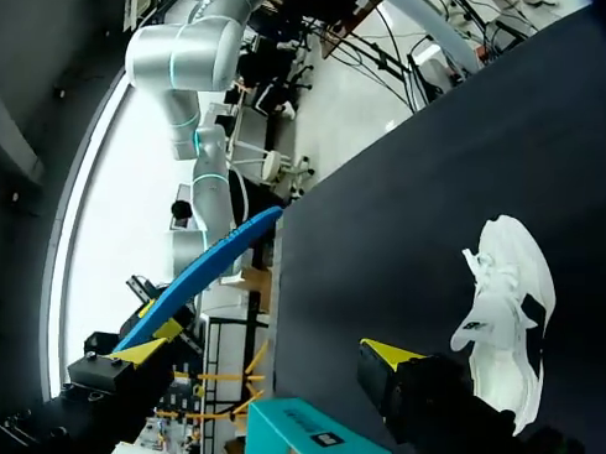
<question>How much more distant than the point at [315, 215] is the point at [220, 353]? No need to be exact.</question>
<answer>2.00 m.</answer>
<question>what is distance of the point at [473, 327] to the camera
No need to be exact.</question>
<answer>0.19 m.</answer>
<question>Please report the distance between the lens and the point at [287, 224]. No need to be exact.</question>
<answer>1.00 m.</answer>
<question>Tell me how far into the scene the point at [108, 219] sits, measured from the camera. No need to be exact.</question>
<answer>2.50 m.</answer>
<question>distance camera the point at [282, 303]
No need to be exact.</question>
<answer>0.90 m.</answer>
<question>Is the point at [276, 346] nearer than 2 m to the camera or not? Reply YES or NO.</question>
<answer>YES.</answer>
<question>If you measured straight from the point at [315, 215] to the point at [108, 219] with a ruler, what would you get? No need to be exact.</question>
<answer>2.89 m.</answer>
